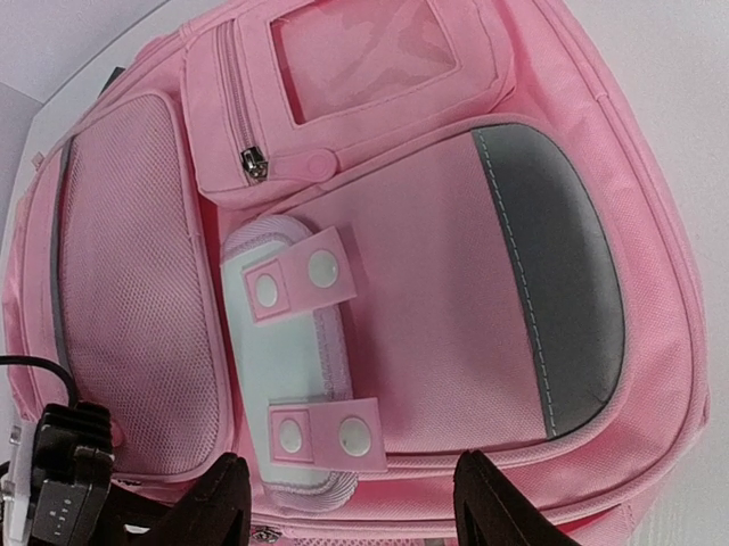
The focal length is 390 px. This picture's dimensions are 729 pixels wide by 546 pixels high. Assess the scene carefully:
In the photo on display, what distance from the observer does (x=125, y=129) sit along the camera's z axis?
0.19 m

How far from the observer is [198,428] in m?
0.16

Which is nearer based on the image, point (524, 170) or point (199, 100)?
point (524, 170)

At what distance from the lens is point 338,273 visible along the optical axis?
130 mm

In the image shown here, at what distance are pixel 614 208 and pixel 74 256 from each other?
0.829 ft

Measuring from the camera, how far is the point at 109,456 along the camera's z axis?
0.09 m

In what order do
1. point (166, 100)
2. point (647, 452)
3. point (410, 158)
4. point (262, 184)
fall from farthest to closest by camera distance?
point (166, 100), point (262, 184), point (410, 158), point (647, 452)

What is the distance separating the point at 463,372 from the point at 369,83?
0.12 meters

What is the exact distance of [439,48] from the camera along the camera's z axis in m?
0.14

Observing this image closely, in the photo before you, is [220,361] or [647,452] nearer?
[647,452]

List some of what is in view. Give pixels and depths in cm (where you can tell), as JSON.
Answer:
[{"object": "clear-window pocket", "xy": [359, 51]}, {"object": "grey reflective panel", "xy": [564, 286], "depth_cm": 10.4}]

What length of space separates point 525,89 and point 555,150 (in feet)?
0.13

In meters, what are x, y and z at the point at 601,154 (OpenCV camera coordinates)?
(0.085, -0.041, 0.114)

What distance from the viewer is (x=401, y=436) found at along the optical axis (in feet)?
0.40

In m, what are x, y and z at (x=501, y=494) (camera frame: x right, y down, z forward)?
(0.031, 0.047, 0.071)

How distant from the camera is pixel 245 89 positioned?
0.17m

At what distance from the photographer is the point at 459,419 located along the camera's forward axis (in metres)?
0.11

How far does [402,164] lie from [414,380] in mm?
76
